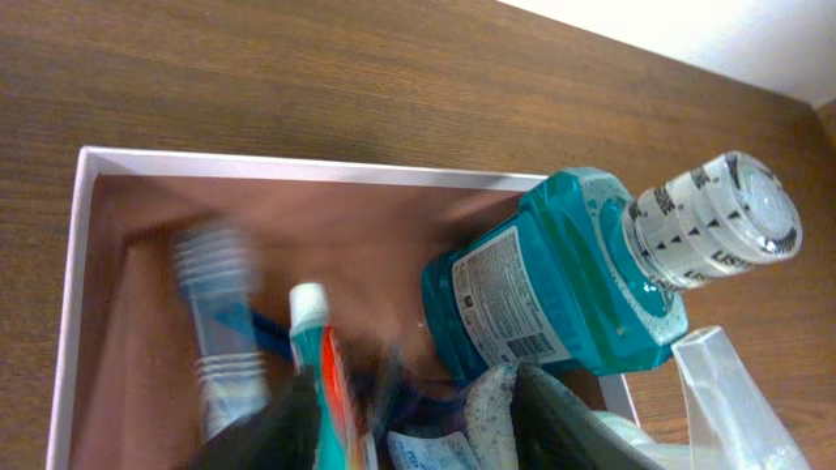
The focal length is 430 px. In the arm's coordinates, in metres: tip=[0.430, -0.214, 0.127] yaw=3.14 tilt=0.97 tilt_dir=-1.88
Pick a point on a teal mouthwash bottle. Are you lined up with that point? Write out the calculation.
Teal mouthwash bottle: at (555, 295)
Going straight down, the gripper lands at: (303, 413)
Offset right in the image ≈ 0.072 m
Offset up in the image ≈ 0.040 m
Image right, in the arm's axes = (cos(yaw), sin(yaw)) = (cos(3.14), sin(3.14)) = (-1.000, 0.002)
Image up, in the arm's axes = (-sin(yaw), cos(yaw)) = (-0.002, -1.000)
Move = offset right · image right + offset up · image up = 0.072 · (-1.000, 0.002) + 0.040 · (-0.002, -1.000) = (-0.072, -0.040) m
Goal = tip + move = (0.430, -0.214) + (-0.072, -0.040) = (0.358, -0.254) m
Distance to move = √((-0.072)² + (-0.040)²) = 0.082 m
Lined up (within 0.02 m)? 0.082 ≥ 0.02, so no
